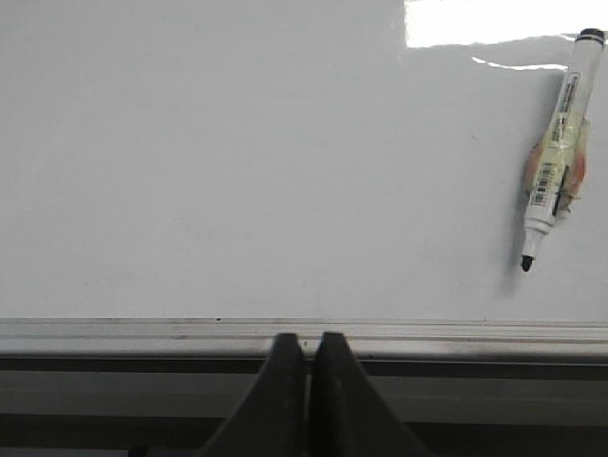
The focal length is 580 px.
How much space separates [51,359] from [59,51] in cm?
17.8

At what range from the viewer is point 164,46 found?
0.35 meters

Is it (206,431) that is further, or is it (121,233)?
(206,431)

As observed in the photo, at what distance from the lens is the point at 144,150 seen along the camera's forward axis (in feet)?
1.09

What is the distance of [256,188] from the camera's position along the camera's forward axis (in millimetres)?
324

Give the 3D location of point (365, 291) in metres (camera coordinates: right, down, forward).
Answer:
(0.033, 0.033, 0.310)

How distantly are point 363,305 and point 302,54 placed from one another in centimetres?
15.0

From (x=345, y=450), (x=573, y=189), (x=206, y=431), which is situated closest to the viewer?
(x=345, y=450)

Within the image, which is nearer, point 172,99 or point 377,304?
point 377,304

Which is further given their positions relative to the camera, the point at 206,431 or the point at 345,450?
the point at 206,431

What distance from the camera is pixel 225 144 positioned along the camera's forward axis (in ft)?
1.08

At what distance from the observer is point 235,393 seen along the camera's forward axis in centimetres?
32.1

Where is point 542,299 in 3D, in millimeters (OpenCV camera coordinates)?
(126, 38, 312)

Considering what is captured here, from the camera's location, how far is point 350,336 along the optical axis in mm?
307

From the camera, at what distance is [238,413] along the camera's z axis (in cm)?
8.3

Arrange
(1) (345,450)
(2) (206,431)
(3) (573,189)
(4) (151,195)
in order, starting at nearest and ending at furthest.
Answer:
(1) (345,450), (3) (573,189), (4) (151,195), (2) (206,431)

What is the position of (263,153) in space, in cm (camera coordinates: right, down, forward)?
(-2.3, -4.2, 32.8)

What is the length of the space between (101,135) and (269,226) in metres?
0.11

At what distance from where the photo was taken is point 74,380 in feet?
1.04

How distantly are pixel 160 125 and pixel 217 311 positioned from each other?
4.41 inches

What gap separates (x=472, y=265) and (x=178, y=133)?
0.587 feet

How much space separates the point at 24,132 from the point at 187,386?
17.2 centimetres

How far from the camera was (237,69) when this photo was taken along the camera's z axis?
0.34m
